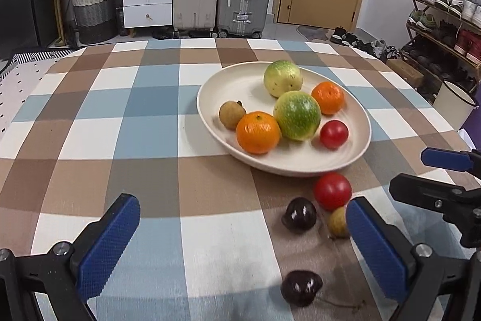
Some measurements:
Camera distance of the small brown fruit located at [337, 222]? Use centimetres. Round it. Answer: 19 centimetres
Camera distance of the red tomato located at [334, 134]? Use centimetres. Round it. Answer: 27 centimetres
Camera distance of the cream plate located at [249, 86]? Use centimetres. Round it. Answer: 36 centimetres
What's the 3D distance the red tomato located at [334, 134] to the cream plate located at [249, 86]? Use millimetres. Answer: 151 millimetres
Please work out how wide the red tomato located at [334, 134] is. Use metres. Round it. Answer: 0.04 metres
